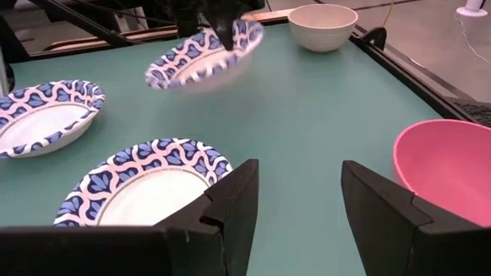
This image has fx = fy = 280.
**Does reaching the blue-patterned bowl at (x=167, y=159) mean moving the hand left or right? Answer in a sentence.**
To line up with the blue-patterned bowl at (x=167, y=159), the gripper must shift left.

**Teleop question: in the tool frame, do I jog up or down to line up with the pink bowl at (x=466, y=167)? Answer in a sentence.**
In the end effector's frame, pointing straight at the pink bowl at (x=466, y=167) requires the gripper to move down.

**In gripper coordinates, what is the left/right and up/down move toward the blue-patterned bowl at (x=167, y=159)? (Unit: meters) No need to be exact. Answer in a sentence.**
Aligning the claw with the blue-patterned bowl at (x=167, y=159) in the gripper's own frame takes 0.15 meters left and 0.11 meters down.

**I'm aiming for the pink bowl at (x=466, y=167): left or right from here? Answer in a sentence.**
To line up with the pink bowl at (x=466, y=167), the gripper must shift right.

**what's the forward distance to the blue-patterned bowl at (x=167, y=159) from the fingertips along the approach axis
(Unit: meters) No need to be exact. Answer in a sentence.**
To be level with the blue-patterned bowl at (x=167, y=159), the gripper must still advance 0.22 meters.

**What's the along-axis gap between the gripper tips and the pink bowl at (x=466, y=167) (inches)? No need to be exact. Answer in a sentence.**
Projected onto the approach axis, the distance from the fingertips to the pink bowl at (x=466, y=167) comes to 8 inches.

